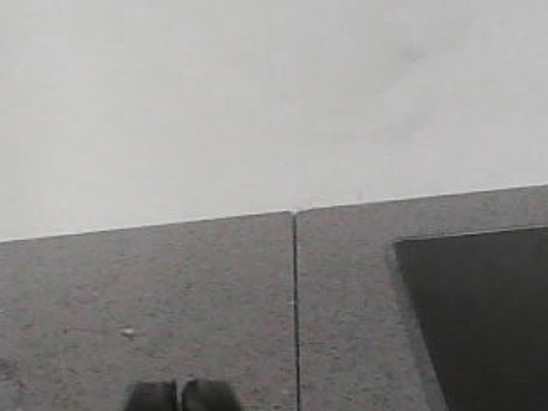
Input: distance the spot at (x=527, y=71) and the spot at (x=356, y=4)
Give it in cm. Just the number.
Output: 12
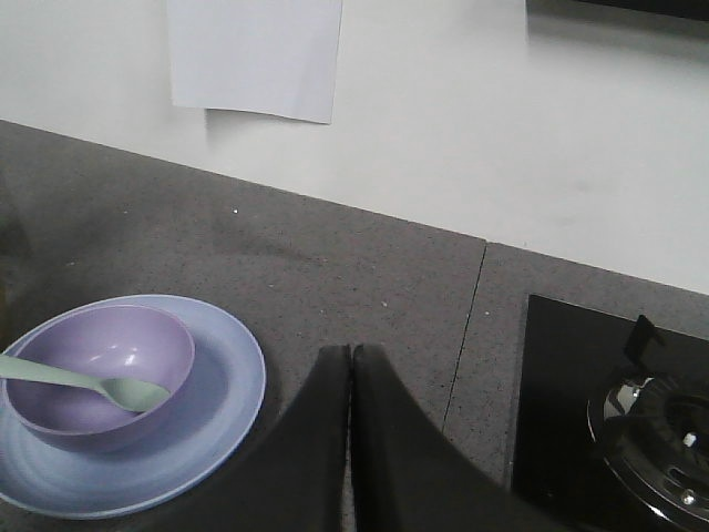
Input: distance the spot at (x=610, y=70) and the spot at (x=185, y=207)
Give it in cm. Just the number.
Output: 53
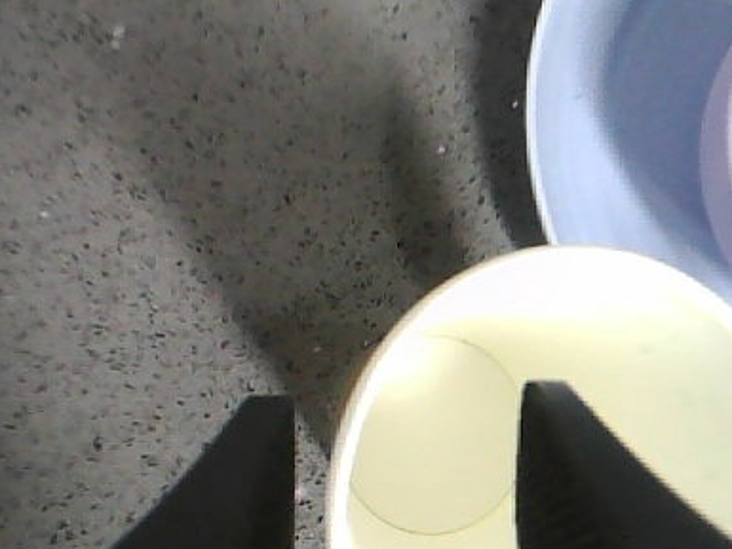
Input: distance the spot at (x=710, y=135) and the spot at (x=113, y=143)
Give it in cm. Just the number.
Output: 17
